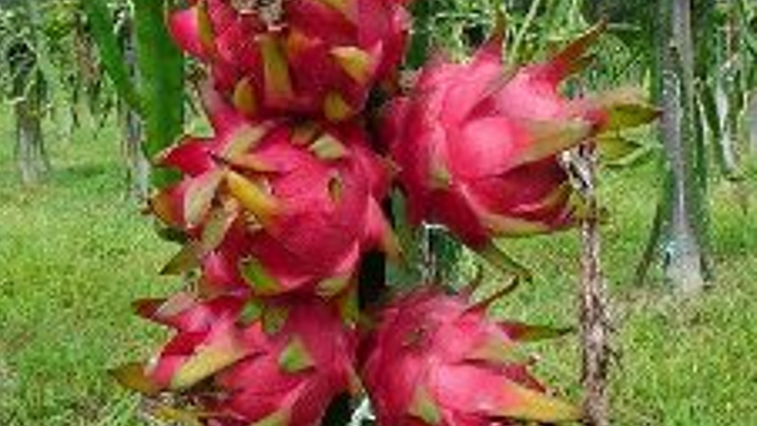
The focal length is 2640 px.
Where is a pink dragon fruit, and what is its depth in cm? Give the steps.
Position in the image: (497, 142)
Edge pixels: (400, 176), (631, 95)
Apparent size = sqrt((631 - 400)^2 + (176 - 95)^2) = 245 px
Actual size: about 11.5 cm
Distance = focal length * actual size / apparent size = 2640 * 11.5 / 245 = 123.9 cm
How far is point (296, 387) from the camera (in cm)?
125.7
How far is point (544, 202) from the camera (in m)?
1.239
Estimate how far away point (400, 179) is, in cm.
128.0
